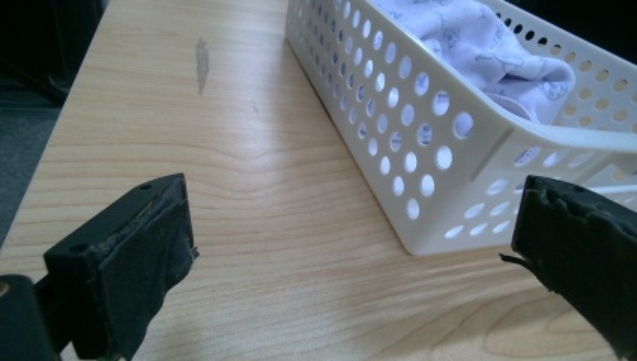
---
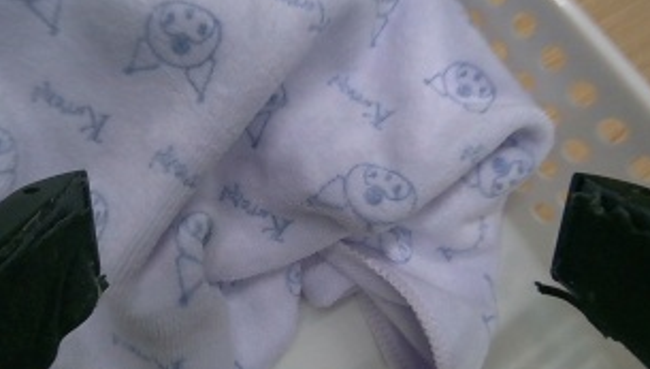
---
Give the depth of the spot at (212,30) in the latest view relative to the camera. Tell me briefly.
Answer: That's 12.1 cm.
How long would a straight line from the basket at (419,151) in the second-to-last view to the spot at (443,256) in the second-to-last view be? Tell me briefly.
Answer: Best guess: 5.8 cm.
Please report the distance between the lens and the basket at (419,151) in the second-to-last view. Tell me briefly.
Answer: That's 14.2 cm.
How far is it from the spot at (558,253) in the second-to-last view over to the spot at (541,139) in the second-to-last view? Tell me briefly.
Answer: Somewhere around 3.8 cm.
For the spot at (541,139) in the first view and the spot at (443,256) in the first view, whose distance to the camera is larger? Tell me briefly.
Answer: The spot at (443,256) in the first view is further away.
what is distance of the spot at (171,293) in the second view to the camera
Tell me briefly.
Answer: 12.1 cm.
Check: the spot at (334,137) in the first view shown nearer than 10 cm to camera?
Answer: No
